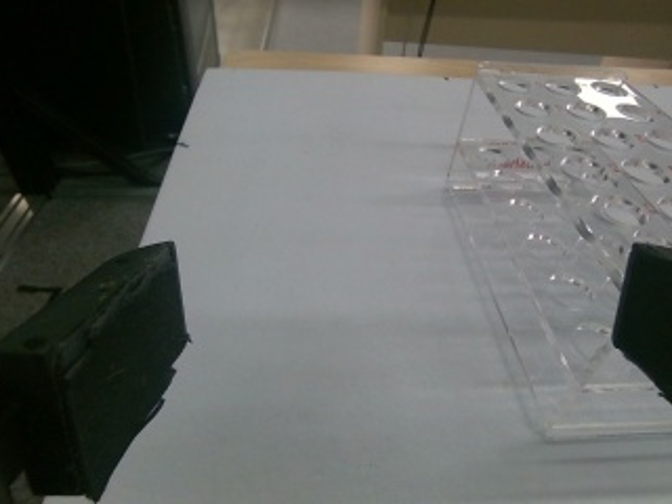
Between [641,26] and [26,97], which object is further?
[641,26]

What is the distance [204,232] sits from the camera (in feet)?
0.75

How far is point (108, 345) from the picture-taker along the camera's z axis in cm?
6.7

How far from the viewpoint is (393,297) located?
0.669 ft

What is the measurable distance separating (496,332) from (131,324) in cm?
15.8

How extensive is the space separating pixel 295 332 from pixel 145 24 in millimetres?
1295

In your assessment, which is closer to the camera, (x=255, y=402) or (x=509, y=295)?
(x=255, y=402)

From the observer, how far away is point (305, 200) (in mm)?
254

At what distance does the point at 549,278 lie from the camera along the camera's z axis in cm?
21.5

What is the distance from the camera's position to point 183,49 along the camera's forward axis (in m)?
1.35

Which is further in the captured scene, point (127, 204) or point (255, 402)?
point (127, 204)

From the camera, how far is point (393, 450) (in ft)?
0.50

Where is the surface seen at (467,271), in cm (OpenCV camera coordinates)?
(6.4, 1.0, 21.9)

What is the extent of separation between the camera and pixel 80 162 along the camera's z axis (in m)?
1.39

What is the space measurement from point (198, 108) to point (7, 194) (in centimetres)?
131.5

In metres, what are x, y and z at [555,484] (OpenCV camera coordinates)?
(0.072, 0.076, 0.146)

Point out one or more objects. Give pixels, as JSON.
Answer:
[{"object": "acrylic rack", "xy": [599, 211]}]

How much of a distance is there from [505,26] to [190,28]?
0.98m
